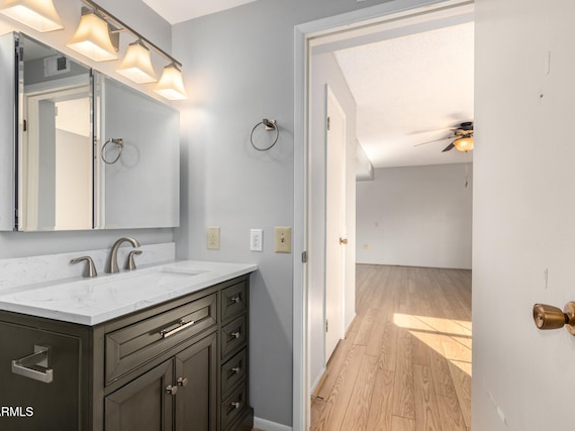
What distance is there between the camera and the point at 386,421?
5.64 ft

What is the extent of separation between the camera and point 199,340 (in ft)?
4.06

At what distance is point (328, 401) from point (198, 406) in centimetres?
99

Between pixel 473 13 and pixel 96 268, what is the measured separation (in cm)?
213

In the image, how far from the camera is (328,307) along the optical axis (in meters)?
2.42

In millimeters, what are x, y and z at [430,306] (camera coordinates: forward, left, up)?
(4016, -1862, -1180)

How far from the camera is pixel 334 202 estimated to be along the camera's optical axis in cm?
261

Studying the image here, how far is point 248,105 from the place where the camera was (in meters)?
1.66

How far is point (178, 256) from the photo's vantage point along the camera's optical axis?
6.00 ft

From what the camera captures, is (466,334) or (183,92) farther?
(466,334)

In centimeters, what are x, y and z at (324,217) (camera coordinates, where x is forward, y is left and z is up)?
(224, -27, -1)

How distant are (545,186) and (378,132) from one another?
388 cm

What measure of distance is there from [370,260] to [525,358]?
7.00m

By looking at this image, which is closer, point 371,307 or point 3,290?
point 3,290

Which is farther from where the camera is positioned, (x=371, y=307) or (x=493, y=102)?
(x=371, y=307)

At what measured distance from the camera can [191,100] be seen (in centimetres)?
180

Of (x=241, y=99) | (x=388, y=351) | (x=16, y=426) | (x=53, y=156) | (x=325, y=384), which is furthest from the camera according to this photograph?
(x=388, y=351)

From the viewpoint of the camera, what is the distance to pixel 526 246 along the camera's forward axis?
813mm

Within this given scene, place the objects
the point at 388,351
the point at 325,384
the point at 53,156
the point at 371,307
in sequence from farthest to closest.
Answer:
the point at 371,307 → the point at 388,351 → the point at 325,384 → the point at 53,156

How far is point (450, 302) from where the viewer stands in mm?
4234

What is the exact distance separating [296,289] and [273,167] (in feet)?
2.08

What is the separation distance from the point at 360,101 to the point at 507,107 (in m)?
2.50

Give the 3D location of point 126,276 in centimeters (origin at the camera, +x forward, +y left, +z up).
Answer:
(139, 73, -27)
